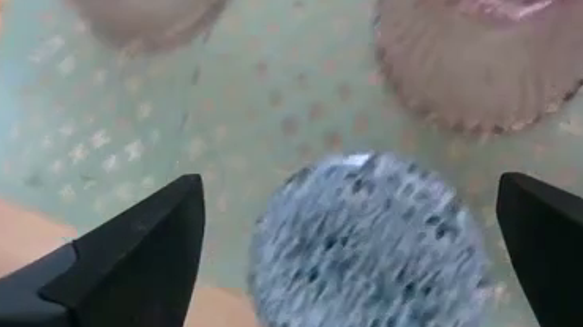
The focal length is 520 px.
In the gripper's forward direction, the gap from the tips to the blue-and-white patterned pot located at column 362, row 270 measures 1.1cm.
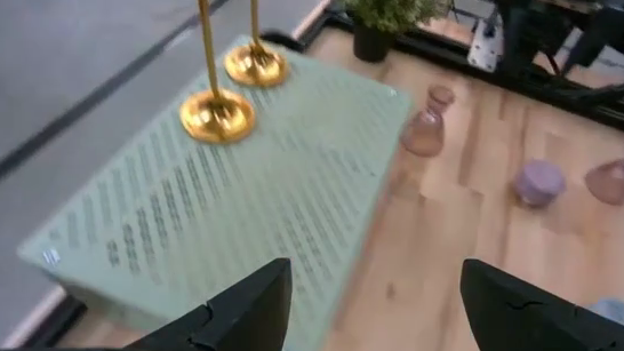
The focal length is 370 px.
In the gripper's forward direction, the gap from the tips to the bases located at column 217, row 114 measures 25.1cm.
